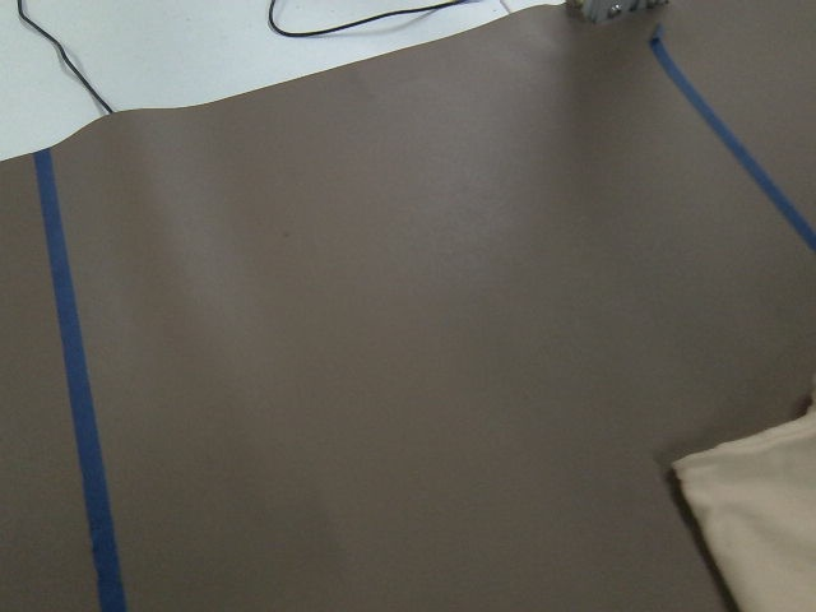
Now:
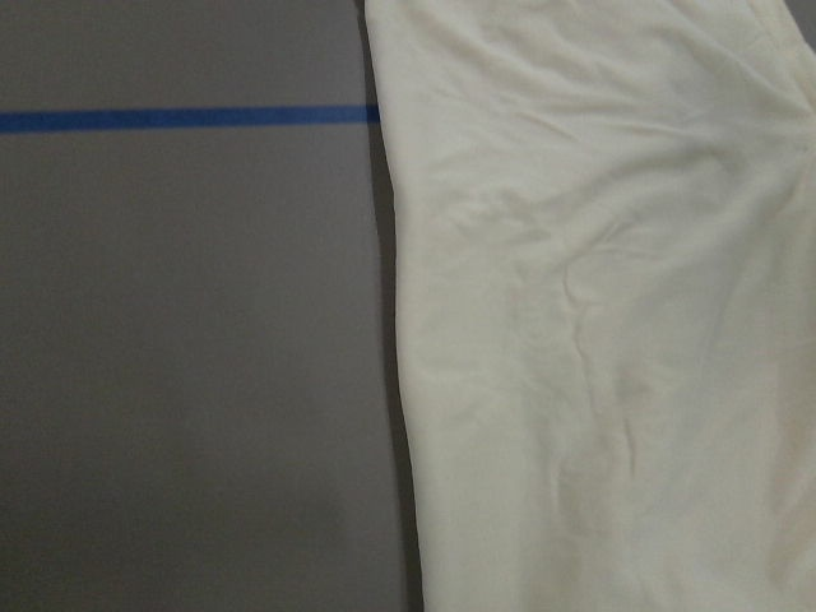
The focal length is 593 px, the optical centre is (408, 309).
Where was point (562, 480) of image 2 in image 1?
out of view
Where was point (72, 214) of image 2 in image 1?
out of view
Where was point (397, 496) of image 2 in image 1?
out of view
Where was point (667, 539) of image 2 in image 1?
out of view
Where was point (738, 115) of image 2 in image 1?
out of view
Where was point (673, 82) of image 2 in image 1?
out of view
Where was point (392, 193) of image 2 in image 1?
out of view
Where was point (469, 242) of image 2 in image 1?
out of view
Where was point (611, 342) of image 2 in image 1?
out of view
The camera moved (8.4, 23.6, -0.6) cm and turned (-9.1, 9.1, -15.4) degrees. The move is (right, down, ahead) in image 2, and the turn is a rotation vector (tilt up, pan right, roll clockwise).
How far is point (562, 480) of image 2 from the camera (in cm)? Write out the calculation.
Same point in image 1: out of view, so can't triangulate
Depth by eye ~ 24.5 cm
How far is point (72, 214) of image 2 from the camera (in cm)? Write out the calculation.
Same point in image 1: out of view, so can't triangulate
Depth by eye ~ 23.4 cm
